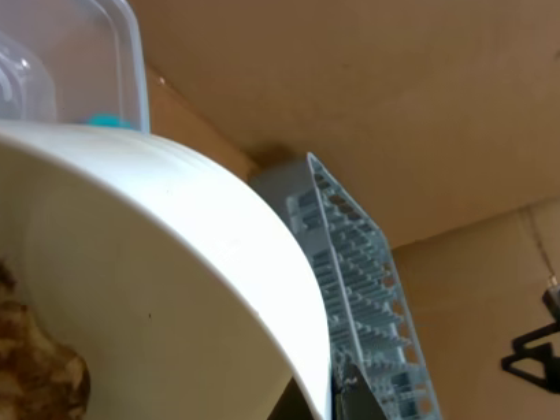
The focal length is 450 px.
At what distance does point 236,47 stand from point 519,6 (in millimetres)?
360

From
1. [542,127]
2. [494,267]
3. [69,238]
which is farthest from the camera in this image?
[494,267]

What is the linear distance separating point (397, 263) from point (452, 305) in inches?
7.63

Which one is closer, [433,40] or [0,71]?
[0,71]

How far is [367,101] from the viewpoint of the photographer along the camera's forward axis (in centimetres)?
66.3

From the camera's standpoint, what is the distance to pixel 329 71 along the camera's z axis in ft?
1.969

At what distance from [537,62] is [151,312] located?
695mm

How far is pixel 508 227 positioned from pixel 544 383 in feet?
2.341

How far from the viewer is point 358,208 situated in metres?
0.896

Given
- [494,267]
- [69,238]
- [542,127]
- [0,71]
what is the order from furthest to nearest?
1. [494,267]
2. [542,127]
3. [0,71]
4. [69,238]

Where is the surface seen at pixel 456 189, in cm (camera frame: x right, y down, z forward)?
(39.5, -4.6, 96.0)

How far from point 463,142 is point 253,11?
479mm

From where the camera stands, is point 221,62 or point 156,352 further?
point 221,62

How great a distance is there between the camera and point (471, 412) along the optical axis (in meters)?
1.048

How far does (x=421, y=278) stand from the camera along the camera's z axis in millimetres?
1216

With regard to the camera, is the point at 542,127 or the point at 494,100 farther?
the point at 542,127

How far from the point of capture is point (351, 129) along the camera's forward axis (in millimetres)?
715

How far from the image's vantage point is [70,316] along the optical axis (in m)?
0.142

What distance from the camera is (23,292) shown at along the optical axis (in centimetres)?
13.8

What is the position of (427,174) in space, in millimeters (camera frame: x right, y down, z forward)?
(302, -73, 883)

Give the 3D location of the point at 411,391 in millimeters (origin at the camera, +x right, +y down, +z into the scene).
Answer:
(278, 385, 902)

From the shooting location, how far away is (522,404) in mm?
1005

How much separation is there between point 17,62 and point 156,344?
0.309 m
